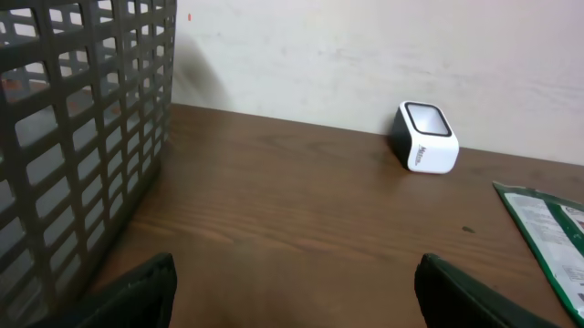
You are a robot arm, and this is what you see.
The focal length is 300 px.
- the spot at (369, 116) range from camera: 0.617 m
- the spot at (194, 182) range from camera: 0.391 m
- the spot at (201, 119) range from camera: 0.559 m
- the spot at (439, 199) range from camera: 0.448 m
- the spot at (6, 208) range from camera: 0.135 m
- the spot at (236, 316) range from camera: 0.246 m
